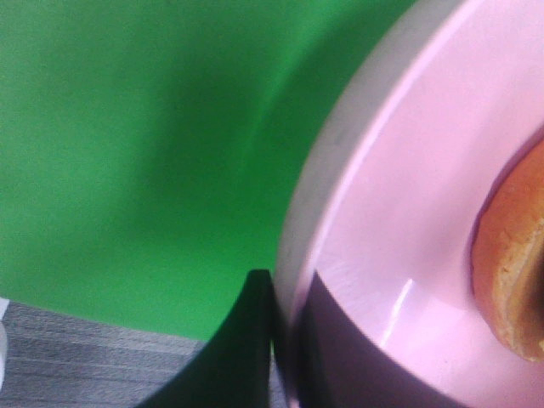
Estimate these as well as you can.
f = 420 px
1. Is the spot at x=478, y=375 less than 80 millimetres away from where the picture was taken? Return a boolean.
false
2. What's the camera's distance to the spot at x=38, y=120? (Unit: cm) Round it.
15 centimetres
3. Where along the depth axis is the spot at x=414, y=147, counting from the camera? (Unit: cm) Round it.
12 centimetres
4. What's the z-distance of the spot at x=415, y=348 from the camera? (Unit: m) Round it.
0.15 metres
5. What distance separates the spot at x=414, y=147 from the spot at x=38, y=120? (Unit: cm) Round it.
12 centimetres
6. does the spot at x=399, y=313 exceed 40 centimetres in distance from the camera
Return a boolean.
false
